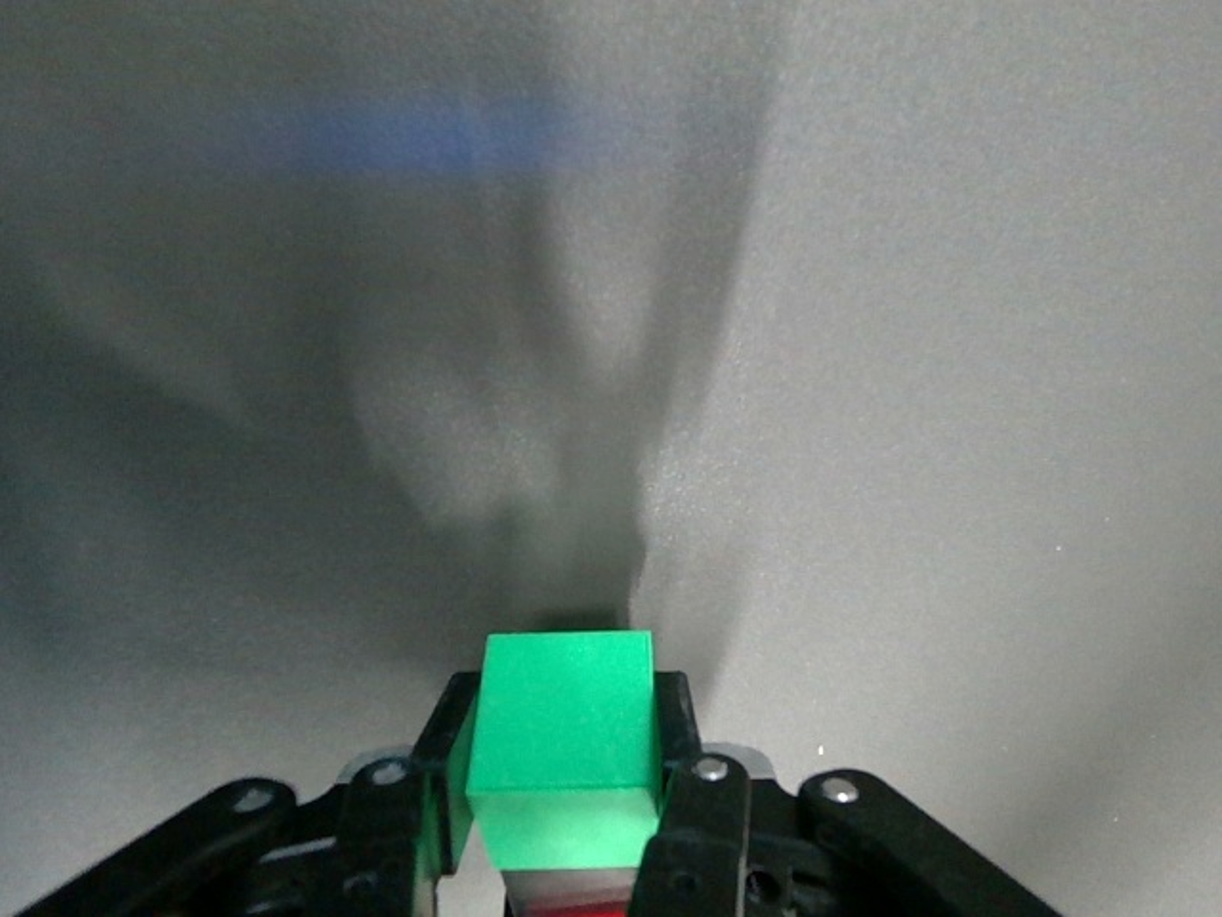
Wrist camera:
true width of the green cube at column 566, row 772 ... 3.3 centimetres
